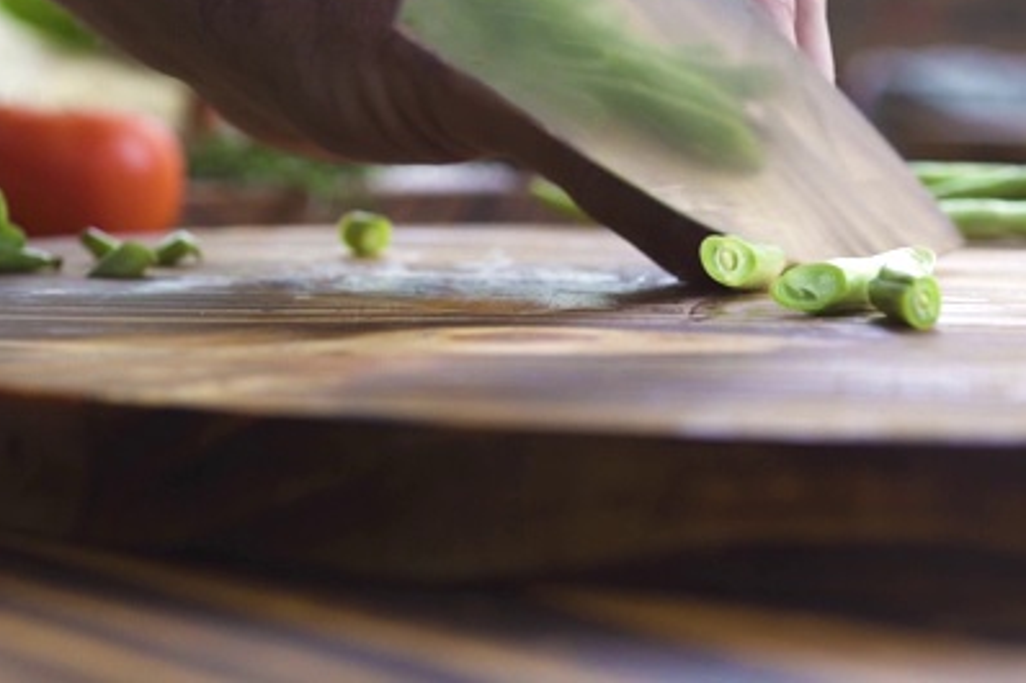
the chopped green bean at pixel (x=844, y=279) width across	1.2 centimeters
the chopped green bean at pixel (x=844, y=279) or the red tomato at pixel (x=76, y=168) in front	the chopped green bean
